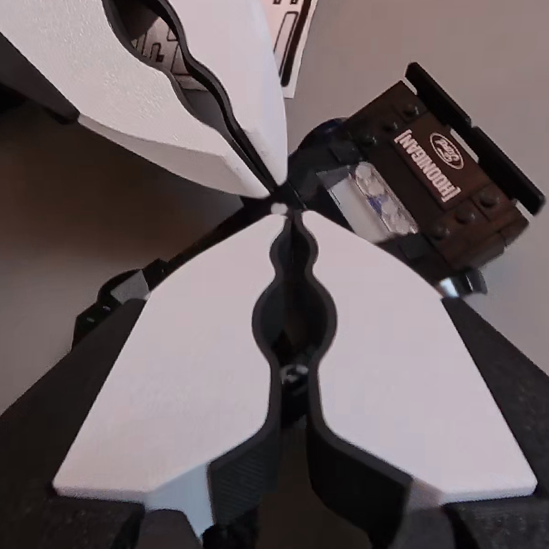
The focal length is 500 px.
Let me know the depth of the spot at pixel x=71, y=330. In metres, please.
0.23 m

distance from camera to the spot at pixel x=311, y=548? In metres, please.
0.16 m

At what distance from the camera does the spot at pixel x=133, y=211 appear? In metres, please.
0.23 m

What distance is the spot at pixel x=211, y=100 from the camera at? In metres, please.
0.24 m

